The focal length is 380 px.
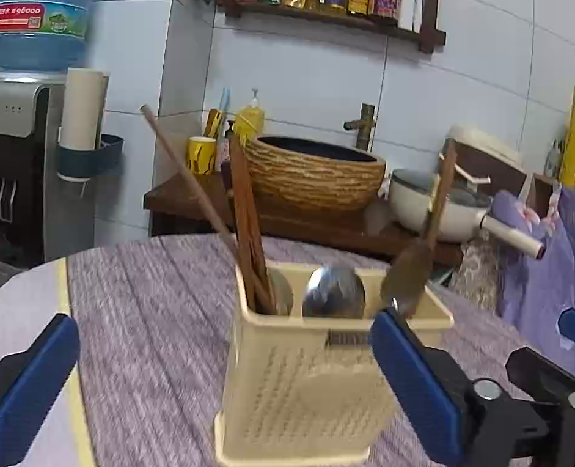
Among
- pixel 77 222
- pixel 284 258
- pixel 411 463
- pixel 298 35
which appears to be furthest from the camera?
pixel 298 35

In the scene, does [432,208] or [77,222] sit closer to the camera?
[432,208]

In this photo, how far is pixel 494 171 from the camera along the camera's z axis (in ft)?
3.201

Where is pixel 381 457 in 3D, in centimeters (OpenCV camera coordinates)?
(9.2, 19.9, 28.6)

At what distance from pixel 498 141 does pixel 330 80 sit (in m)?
0.585

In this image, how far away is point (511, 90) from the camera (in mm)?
1134

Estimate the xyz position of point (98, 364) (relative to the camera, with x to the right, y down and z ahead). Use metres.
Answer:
(-0.178, 0.131, 0.315)

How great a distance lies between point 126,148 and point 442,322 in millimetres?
854

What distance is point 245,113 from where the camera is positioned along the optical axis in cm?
114.3

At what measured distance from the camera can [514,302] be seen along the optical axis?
0.785 m

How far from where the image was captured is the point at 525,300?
0.765 m

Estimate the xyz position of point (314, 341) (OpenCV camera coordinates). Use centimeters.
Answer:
(1.7, 6.1, 20.7)

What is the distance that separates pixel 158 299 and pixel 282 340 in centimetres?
29.0

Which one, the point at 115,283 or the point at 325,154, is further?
the point at 325,154

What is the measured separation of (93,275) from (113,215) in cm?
52.2

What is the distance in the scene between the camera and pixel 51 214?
698mm

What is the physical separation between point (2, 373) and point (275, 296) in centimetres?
19.8

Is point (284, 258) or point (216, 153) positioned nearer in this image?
point (284, 258)

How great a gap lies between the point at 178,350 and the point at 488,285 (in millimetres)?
795

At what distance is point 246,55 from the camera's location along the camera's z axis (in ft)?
3.751

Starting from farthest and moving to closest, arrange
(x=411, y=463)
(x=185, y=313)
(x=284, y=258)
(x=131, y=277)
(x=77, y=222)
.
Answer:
(x=77, y=222), (x=284, y=258), (x=131, y=277), (x=185, y=313), (x=411, y=463)

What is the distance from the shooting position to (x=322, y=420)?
0.799ft

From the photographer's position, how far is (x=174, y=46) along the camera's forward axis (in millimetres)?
827
